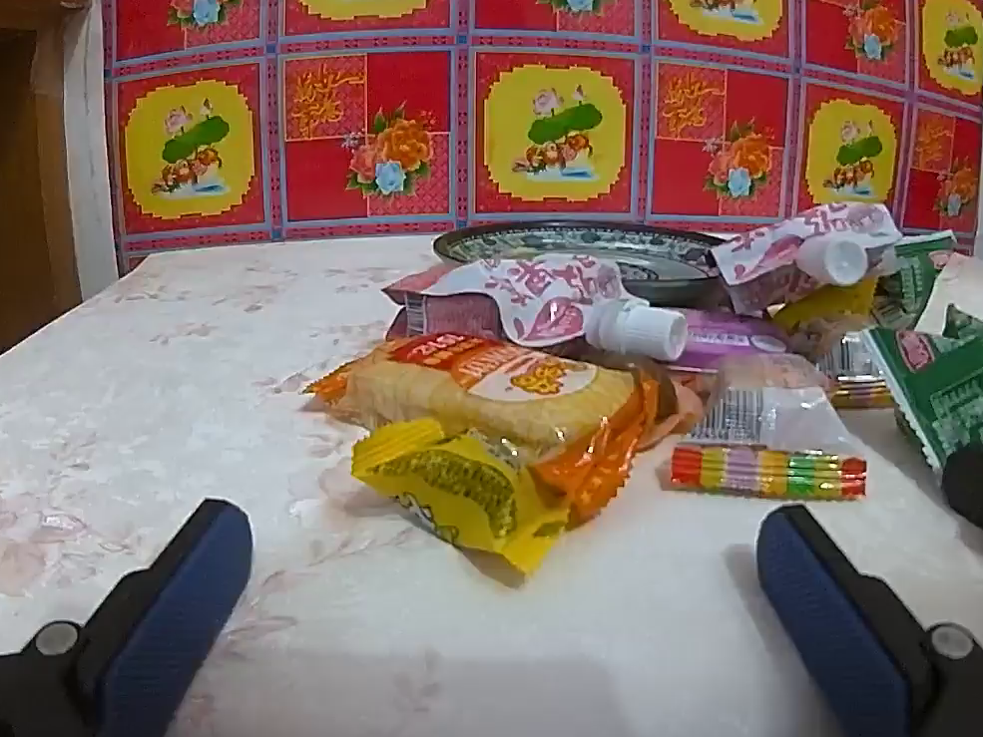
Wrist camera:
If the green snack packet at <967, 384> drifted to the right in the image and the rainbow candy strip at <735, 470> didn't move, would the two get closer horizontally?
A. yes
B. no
B
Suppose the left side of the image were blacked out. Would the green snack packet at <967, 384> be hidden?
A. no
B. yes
A
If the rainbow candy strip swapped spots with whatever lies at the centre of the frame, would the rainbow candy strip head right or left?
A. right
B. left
B
